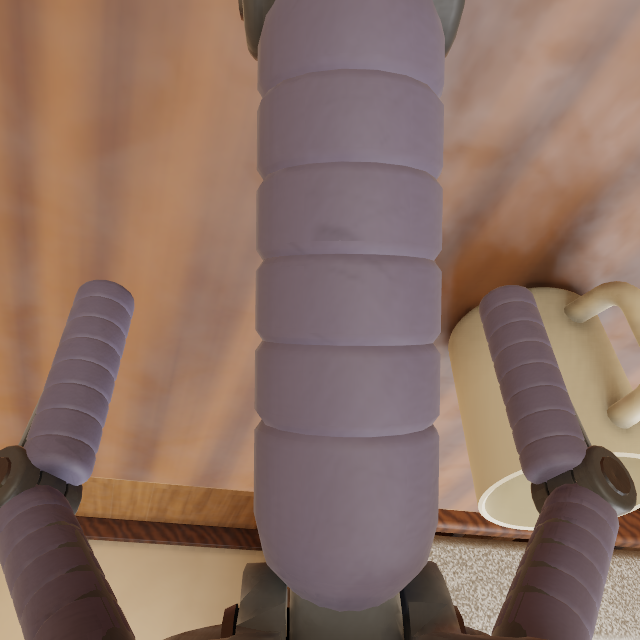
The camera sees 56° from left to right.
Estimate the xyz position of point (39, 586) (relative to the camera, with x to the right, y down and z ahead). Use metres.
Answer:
(-0.044, 0.042, 0.094)

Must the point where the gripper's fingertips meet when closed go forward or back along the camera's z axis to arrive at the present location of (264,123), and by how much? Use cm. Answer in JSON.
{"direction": "back", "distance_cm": 8.7}

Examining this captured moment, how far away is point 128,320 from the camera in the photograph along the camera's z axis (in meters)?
0.143

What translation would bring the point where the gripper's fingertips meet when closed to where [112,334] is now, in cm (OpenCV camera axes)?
(-4.6, 2.8, 0.7)

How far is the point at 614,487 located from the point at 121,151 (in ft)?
0.668

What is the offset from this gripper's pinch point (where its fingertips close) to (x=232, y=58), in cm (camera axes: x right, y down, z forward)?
(-2.9, -6.6, 7.7)

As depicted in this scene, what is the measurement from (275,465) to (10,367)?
34.6 cm

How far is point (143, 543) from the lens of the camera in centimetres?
239.7

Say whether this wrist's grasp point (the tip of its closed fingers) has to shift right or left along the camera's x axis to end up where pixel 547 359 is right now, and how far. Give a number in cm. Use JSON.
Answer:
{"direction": "right", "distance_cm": 5.2}

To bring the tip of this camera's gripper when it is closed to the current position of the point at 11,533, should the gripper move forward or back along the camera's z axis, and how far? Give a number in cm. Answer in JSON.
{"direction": "back", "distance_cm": 2.5}

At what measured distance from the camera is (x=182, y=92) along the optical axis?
21.5 centimetres

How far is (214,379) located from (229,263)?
0.099 metres

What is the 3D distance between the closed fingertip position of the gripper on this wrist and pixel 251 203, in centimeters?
13.2

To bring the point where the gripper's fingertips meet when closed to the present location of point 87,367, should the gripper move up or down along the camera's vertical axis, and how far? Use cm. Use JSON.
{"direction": "down", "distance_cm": 3.5}

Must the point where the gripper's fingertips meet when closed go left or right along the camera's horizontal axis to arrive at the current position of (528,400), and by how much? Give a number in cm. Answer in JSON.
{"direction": "right", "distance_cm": 4.6}

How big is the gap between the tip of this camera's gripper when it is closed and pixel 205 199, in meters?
0.135

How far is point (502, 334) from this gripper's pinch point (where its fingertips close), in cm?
5.4

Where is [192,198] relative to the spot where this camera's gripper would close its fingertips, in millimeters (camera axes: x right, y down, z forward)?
(-52, -27, 123)

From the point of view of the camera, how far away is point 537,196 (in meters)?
0.258

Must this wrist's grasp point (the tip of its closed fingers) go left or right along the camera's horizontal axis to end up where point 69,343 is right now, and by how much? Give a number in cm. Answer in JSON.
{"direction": "left", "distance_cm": 5.3}
